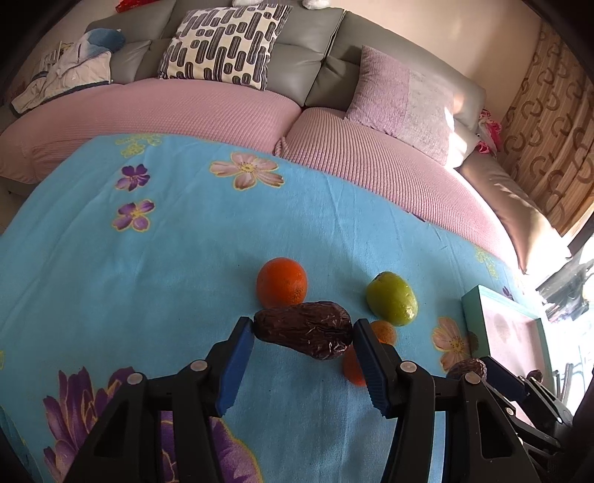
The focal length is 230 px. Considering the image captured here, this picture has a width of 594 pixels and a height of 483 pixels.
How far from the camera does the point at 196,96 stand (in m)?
0.388

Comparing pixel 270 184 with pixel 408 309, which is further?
pixel 270 184

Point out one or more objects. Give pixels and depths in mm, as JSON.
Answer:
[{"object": "green fruit", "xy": [392, 303], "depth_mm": 172}, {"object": "wrinkled dark brown date", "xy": [304, 327], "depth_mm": 114}, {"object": "orange", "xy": [281, 282], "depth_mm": 148}, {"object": "blue flowered cloth", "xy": [149, 282], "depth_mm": 140}]

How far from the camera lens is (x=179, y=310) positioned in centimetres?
13.9

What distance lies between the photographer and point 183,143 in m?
0.248

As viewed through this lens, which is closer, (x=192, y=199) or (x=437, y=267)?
(x=192, y=199)

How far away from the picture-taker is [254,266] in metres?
0.180

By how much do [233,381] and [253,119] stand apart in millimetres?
467

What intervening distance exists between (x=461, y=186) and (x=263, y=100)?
2.027 ft

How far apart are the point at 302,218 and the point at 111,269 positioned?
0.609 ft

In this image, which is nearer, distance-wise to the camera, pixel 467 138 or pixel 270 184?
pixel 270 184

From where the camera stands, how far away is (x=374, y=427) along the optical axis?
127mm

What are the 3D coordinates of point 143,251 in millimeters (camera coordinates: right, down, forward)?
(-127, -9, 151)

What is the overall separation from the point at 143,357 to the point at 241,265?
0.337 ft

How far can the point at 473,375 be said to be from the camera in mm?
63

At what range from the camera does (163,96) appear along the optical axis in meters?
0.356

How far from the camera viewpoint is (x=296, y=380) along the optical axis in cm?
13.8

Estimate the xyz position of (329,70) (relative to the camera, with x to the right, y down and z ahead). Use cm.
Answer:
(10.5, -71.7, 62.5)
